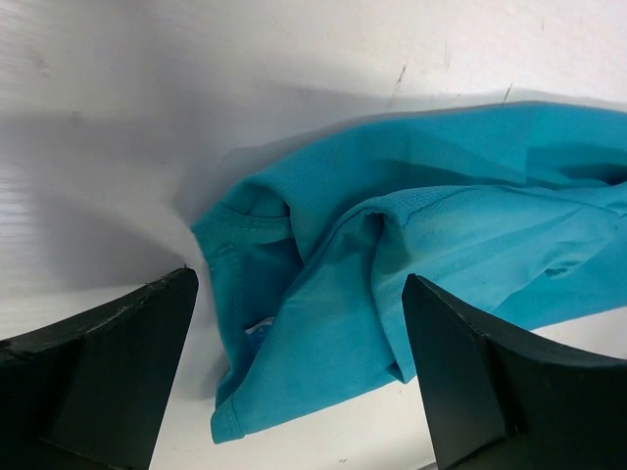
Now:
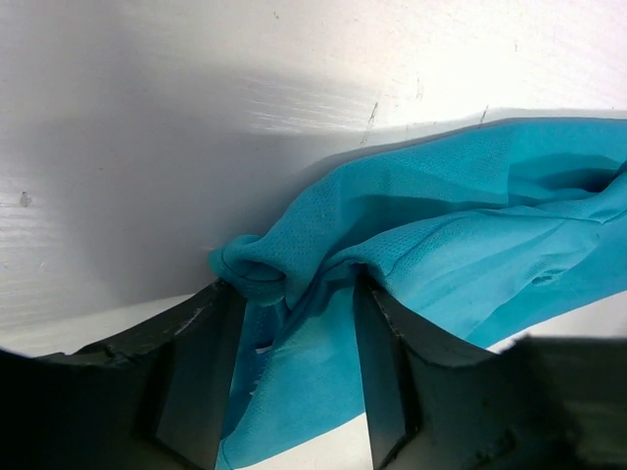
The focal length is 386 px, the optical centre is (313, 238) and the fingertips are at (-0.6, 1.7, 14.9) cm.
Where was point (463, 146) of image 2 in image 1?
[485, 120]
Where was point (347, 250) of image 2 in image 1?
[364, 202]
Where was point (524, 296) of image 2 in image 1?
[537, 290]
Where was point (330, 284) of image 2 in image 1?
[346, 236]
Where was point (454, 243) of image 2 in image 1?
[470, 210]
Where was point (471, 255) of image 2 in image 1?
[487, 228]
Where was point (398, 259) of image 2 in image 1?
[417, 214]
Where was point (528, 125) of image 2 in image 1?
[550, 109]
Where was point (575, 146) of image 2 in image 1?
[596, 136]
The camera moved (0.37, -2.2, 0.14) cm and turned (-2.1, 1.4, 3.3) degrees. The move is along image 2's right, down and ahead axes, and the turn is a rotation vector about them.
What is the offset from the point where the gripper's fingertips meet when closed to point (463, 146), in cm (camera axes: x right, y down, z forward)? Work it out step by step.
In image 1: (485, 120)
Lens distortion: small
Corrected for the turn = (485, 120) rotated by (2.1, -1.4, -3.3) degrees = (468, 96)
Disparity in y = 96 − 146 = -50 px
Pixels from centre = 96 − 238 = -142 px
Depth = (focal length × move down − pixels from centre × move ahead) / disparity = (386 × (-2.2) − (-142) × 0.14) / (-50) = (-849.2 − (-19.88)) / (-50) = -829.32 / (-50) = 16.6 cm
Right of the camera = (x − centre x) × depth / focal length = (463 − 313) × 16.6 / 386 = 6.5 cm
Down from the camera = (y − centre y) × depth / focal length = (146 − 238) × 16.6 / 386 = -4.0 cm
Offset = (right, down, depth) − fingertips = (6.5, -4.0, 16.6) − (-0.6, 1.7, 14.9) = (7.1, -5.7, 1.7) cm
Between the fingers? no
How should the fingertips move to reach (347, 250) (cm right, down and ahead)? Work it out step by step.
In image 1: (364, 202)
Lens distortion: small
Corrected for the turn = (364, 202) rotated by (2.1, -1.4, -3.3) degrees = (352, 185)
Disparity in y = 185 − 250 = -65 px
Pixels from centre = 185 − 238 = -53 px
Depth = (focal length × move down − pixels from centre × move ahead) / disparity = (386 × (-2.2) − (-53) × 0.14) / (-65) = (-849.2 − (-7.42)) / (-65) = -841.78 / (-65) = 13.0 cm
Right of the camera = (x − centre x) × depth / focal length = (347 − 313) × 13.0 / 386 = 1.1 cm
Down from the camera = (y − centre y) × depth / focal length = (250 − 238) × 13.0 / 386 = 0.4 cm
Offset = (right, down, depth) − fingertips = (1.1, 0.4, 13.0) − (-0.6, 1.7, 14.9) = (1.7, -1.3, -1.9) cm
Between the fingers? no
